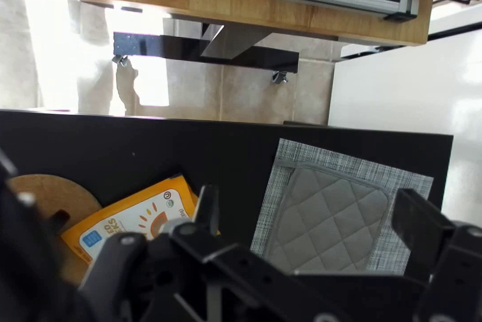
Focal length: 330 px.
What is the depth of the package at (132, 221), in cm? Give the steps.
Real size ~ 19.5 cm
Opposite edges: (72, 250), (192, 193)
Size in the image = sqrt((192 - 72)**2 + (250 - 193)**2) = 133 px
Depth = focal length * real size / size in the image = 330 * 19.5 / 133 = 48.4 cm
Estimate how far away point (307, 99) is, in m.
1.411
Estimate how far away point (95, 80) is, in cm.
120.6
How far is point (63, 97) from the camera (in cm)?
119.1
